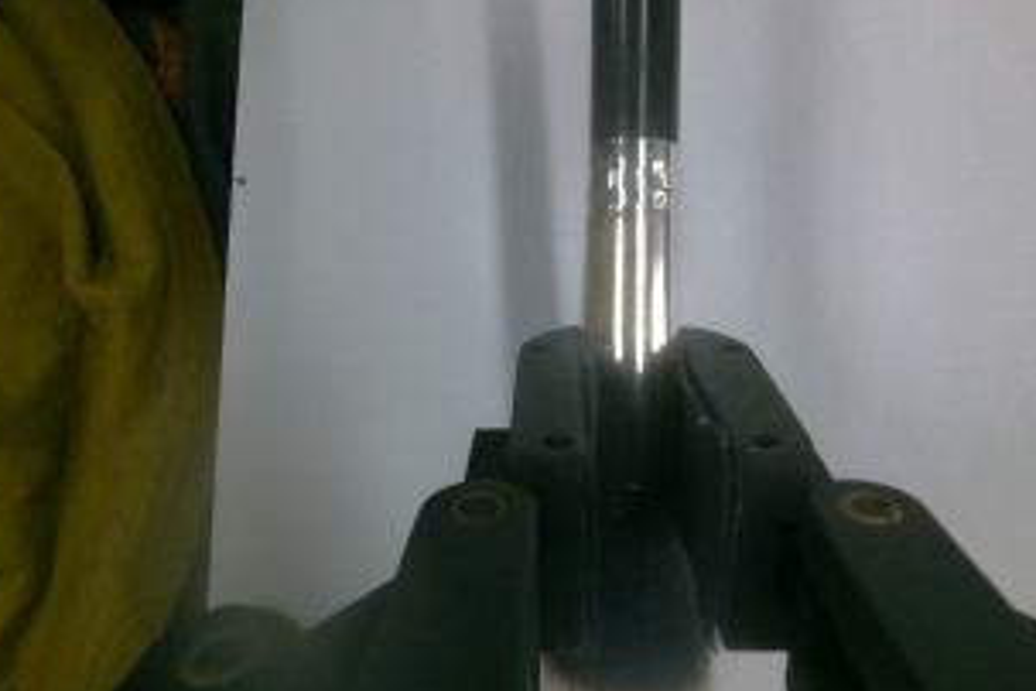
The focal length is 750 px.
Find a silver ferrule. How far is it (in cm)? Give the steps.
Pixel: (630, 162)
Edge pixels: (627, 367), (633, 138)
Apparent span = sqrt((633 - 627)^2 + (367 - 138)^2) = 229 px
True span ≈ 2.6 cm
Depth = focal length * true span / apparent span = 750 * 2.6 / 229 = 8.5 cm
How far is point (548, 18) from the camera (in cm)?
17.8
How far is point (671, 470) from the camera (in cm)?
8.8
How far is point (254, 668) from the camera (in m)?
0.05
